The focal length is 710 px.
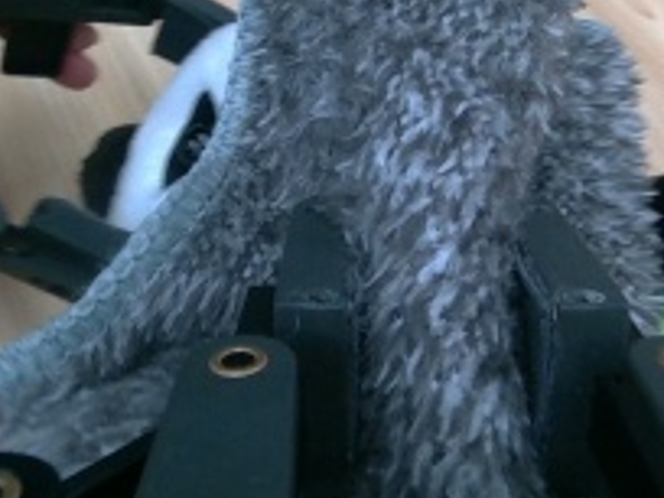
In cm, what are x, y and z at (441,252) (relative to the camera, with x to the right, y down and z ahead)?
(1.3, 0.0, 8.6)

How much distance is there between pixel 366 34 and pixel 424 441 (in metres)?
0.054

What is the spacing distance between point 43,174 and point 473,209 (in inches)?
9.12

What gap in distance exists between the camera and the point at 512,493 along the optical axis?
0.080 meters

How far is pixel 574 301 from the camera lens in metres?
0.075

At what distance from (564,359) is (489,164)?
1.05 inches

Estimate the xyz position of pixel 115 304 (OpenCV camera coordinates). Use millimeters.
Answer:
(-32, 8, 107)

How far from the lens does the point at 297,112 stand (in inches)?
4.06

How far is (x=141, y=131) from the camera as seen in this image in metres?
0.186

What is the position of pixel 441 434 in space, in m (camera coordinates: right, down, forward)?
(0.013, 0.021, 0.081)

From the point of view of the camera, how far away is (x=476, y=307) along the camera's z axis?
84 mm

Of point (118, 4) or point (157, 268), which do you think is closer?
point (157, 268)

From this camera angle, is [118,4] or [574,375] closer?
[574,375]

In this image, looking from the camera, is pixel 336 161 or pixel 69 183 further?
pixel 69 183

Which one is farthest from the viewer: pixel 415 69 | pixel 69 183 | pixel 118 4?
pixel 69 183

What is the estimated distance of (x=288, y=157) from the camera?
0.342 feet

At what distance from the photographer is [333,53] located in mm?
99

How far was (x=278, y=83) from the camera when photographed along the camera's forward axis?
10.6cm

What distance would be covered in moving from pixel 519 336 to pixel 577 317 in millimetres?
11

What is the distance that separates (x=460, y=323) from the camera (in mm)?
83

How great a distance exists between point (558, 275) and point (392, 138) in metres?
0.028

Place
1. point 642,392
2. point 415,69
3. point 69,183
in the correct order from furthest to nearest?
1. point 69,183
2. point 415,69
3. point 642,392

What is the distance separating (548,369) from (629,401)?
1.0 centimetres
